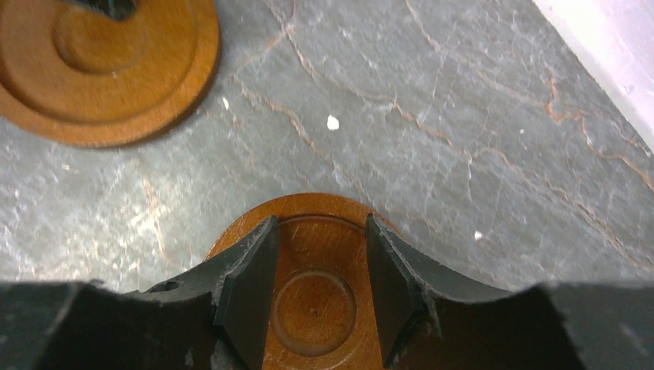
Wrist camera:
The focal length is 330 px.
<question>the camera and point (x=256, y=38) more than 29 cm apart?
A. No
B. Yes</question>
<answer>A</answer>
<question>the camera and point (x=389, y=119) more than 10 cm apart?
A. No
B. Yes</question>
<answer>B</answer>
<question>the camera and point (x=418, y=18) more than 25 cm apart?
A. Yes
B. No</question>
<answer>B</answer>
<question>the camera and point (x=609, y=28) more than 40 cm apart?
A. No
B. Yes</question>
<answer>A</answer>
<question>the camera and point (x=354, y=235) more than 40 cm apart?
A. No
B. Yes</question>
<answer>A</answer>
